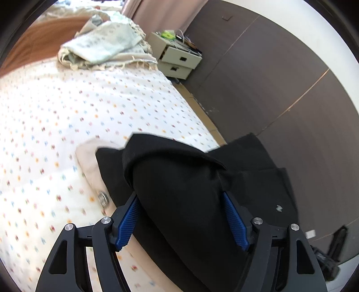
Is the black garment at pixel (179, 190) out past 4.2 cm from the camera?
yes
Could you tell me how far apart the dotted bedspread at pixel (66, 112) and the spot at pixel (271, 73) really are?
117.3 cm
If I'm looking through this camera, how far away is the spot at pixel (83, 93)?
24.4 cm
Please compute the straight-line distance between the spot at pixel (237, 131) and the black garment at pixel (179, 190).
114.2 cm
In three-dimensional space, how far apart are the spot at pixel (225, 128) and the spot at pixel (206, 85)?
46.1 cm
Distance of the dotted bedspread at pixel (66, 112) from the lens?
20.2 cm
